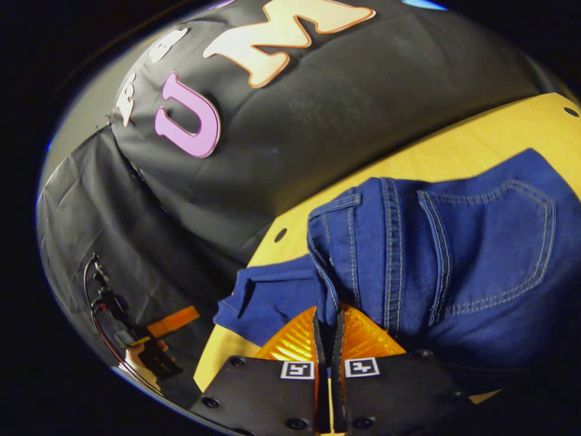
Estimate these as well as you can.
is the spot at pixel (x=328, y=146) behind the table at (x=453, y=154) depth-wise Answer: yes
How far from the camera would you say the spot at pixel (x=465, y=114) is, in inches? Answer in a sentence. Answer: Relative to the camera, the spot at pixel (x=465, y=114) sits at a depth of 9.1 inches.
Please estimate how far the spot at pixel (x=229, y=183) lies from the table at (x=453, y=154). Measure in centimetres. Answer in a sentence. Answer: The segment joining the spot at pixel (x=229, y=183) and the table at (x=453, y=154) has a length of 62.4 centimetres.
